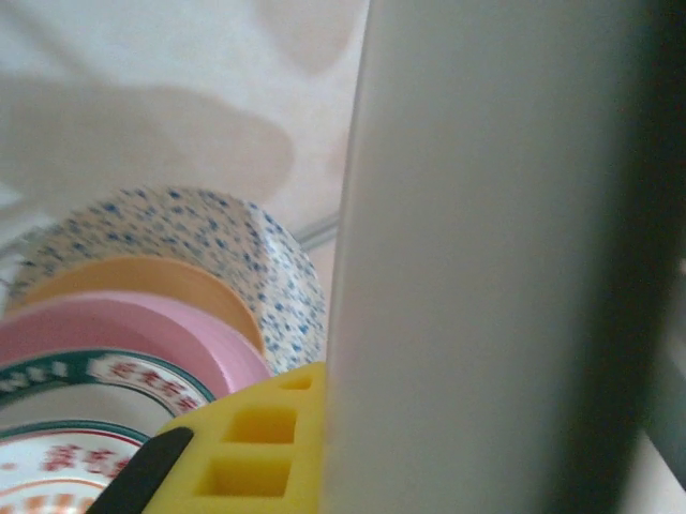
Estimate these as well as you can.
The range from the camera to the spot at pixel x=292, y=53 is 410 mm.
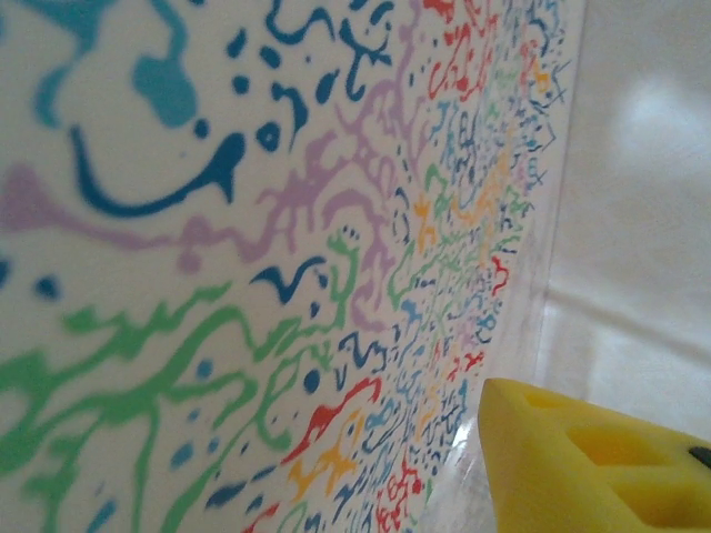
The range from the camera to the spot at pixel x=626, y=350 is 408 mm.
